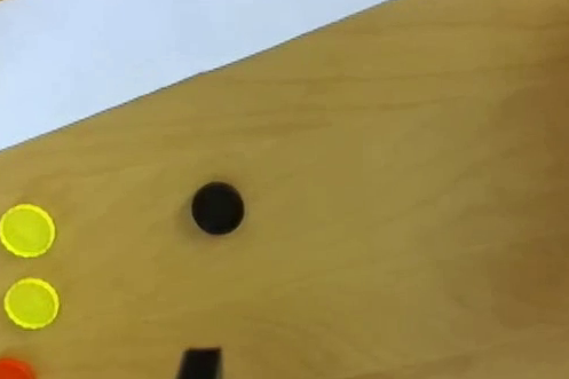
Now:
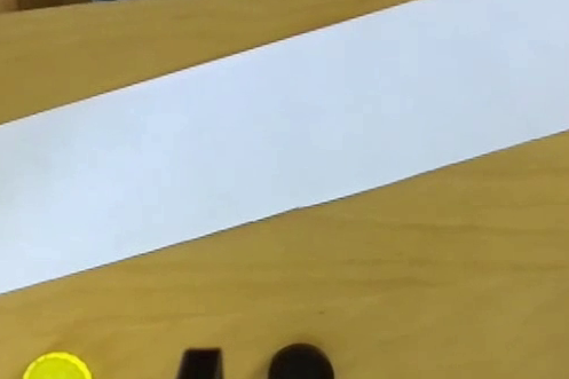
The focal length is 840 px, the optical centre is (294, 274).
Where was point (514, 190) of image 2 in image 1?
[374, 44]
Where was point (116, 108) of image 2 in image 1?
[42, 0]
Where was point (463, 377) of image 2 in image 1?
[345, 198]
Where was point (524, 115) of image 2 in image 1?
out of view
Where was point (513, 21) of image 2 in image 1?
out of view
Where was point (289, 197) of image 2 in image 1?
[192, 64]
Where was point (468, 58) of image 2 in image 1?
out of view
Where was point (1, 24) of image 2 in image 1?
out of view
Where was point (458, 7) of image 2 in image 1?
out of view
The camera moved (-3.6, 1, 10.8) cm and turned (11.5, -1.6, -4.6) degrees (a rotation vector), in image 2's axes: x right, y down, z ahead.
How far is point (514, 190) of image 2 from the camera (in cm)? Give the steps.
In image 1: (374, 44)
Lens distortion: small
With the camera's turn undone = (374, 44) rotated by (-11.5, 1.6, 4.6) degrees = (406, 225)
Parallax in x = 406 - 514 = -108 px
Pixels from centre = 406 - 294 = 112 px
Depth = (focal length * move right - pixels from centre * move ahead) / parallax = (840 * (-3.6) - 112 * 10.8) / (-108) = (-3024 - 1209.6) / (-108) = -4233.6 / (-108) = 39.2 cm
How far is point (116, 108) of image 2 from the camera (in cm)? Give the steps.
In image 1: (42, 0)
Lens distortion: small
With the camera's turn undone = (42, 0) rotated by (-11.5, 1.6, 4.6) degrees = (93, 161)
Parallax in y = 161 - 108 = 53 px
Pixels from centre = 161 - 274 = -113 px
Depth = (focal length * move down - pixels from centre * move ahead) / parallax = (840 * 1 - (-113) * 10.8) / 53 = (840 - (-1220.4)) / 53 = 2060.4 / 53 = 38.9 cm
